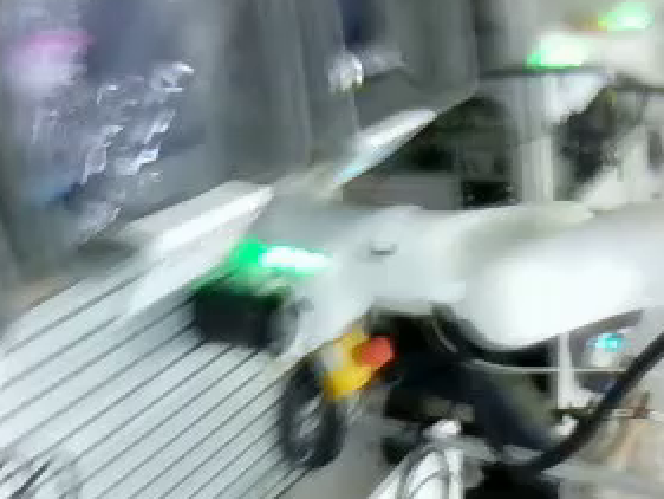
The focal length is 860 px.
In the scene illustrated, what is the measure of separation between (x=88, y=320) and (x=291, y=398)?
391 mm

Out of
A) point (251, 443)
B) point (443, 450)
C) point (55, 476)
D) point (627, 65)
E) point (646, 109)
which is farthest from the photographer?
point (646, 109)

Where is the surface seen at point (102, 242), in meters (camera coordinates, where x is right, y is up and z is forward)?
(-0.166, 0.007, 0.608)

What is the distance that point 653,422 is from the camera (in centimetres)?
205.0

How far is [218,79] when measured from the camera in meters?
0.74

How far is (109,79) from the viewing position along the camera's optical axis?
2.159ft

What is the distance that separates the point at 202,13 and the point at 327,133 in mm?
162

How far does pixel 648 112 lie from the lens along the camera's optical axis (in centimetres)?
255.0

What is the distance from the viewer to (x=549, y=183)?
199.1cm

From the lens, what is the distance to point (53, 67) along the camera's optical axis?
1.963ft

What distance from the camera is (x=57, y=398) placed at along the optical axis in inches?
32.14

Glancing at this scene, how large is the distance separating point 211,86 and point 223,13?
6.7 cm

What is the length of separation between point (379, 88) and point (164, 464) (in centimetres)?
50.3

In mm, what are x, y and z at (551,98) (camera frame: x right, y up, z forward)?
(505, 349, 1905)

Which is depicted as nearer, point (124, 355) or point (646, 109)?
point (124, 355)

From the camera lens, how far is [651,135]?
101.98 inches

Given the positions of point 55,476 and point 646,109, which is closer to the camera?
point 55,476

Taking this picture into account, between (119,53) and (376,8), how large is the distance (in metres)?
0.42

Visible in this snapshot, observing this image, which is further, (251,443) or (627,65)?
(627,65)

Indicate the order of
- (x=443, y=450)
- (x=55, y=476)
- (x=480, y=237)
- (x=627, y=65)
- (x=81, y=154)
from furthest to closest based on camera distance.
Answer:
(x=627, y=65) → (x=443, y=450) → (x=480, y=237) → (x=55, y=476) → (x=81, y=154)

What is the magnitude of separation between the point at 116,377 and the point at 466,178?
1.47 metres

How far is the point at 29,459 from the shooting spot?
787 mm

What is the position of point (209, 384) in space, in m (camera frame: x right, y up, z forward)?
(-0.148, -0.163, 1.024)
